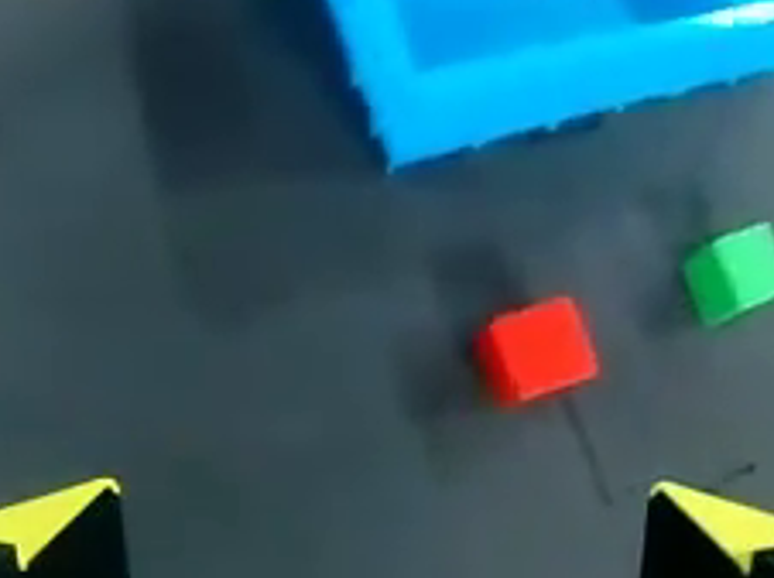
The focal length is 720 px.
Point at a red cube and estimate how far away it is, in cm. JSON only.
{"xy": [535, 350], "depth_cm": 23.9}
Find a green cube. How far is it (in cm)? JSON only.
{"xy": [741, 268], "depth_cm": 25.4}
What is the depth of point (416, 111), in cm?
24.1
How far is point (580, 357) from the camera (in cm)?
24.0
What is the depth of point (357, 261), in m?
0.275
